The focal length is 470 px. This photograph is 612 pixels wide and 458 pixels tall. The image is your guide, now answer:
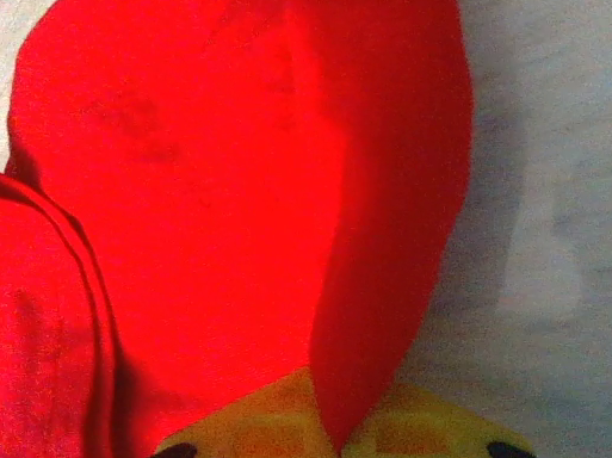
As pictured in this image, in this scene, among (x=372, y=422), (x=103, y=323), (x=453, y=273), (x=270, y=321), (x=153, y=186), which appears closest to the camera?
(x=372, y=422)

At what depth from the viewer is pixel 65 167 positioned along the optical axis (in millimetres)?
162

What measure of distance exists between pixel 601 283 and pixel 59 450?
18.6 centimetres

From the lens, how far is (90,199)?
0.156 m

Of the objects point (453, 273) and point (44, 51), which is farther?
point (44, 51)

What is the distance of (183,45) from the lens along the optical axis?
0.128 m

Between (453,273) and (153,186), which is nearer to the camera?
(453,273)

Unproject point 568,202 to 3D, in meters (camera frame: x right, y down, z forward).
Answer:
(0.046, -0.005, 0.079)

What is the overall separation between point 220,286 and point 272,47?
6.2 cm

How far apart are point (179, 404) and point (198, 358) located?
20mm

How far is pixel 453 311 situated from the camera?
0.299 ft

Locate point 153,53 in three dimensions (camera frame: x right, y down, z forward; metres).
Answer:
(-0.044, -0.051, 0.136)

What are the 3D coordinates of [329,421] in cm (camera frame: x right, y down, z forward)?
(0.4, 2.9, 7.0)

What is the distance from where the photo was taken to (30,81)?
0.557ft

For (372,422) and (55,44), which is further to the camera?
(55,44)

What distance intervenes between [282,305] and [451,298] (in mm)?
41

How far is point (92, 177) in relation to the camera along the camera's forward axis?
0.154m

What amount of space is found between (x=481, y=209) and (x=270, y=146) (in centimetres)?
5.2

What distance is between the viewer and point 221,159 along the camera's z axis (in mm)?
122

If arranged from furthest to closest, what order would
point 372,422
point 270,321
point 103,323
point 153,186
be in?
point 103,323 > point 153,186 > point 270,321 > point 372,422

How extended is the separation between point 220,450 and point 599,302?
0.065 metres

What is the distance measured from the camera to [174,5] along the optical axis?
0.128 metres

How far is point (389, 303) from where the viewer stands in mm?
84
